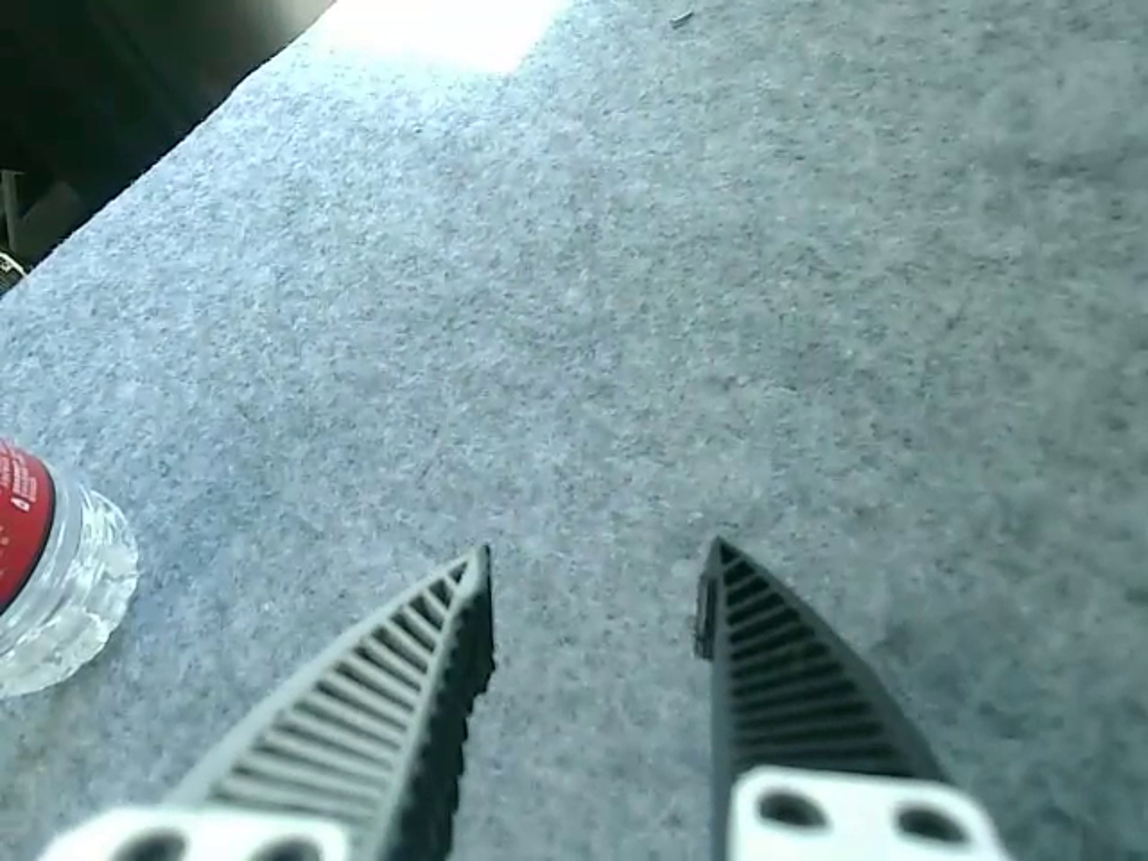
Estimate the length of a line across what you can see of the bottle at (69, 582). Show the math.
True size ≈ 5.6 cm
Endpoints: (69, 472), (69, 677)
Apparent size = 677 − 472 = 205 px
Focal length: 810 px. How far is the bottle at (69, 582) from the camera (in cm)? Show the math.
Depth = focal length × true size ÷ apparent size = 810 × 5.6 ÷ 205 = 22.1 cm
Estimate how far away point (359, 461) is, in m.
0.234
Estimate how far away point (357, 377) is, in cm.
25.2
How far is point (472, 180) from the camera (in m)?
0.286
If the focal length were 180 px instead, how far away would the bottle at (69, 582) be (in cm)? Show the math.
Depth = focal length × true size ÷ apparent size = 180 × 5.6 ÷ 205 = 4.9 cm
